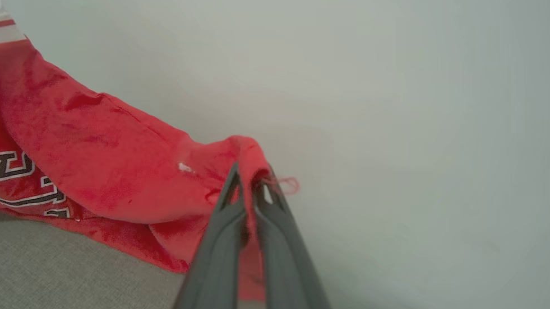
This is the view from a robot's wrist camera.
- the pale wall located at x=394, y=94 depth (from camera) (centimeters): 26.7
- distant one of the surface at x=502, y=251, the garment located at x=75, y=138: surface at x=502, y=251
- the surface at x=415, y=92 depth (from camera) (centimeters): 25.9
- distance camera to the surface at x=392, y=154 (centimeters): 30.2
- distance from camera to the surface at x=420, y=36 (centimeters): 23.4
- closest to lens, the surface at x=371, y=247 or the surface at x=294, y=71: surface at x=294, y=71
